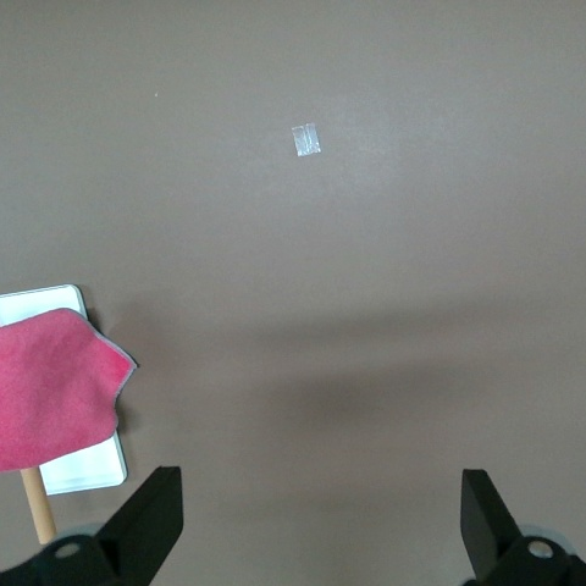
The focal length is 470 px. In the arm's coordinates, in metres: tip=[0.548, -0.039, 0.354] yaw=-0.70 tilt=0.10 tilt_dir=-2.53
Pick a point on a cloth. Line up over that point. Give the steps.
Cloth: at (42, 379)
Going straight down, the gripper lands at: (353, 292)
Gap right in the picture ~ -0.301 m
Gap up in the picture ~ -0.066 m
Picture right, in the arm's axes = (cos(yaw), sin(yaw)) = (cos(-0.70), sin(-0.70)) = (0.765, -0.644)
Picture up, in the arm's axes = (-sin(yaw), cos(yaw)) = (0.644, 0.765)
Move = gap right * picture right + gap up * picture up = -0.301 * (0.765, -0.644) + (-0.066) * (0.644, 0.765) = (-0.273, 0.143) m
Goal = tip + move = (0.548, -0.039) + (-0.273, 0.143) = (0.275, 0.104) m
Length of the move = sqrt((-0.273)**2 + 0.143**2) = 0.308 m
Lined up to begin with (within 0.02 m)? 0.308 >= 0.02, so no
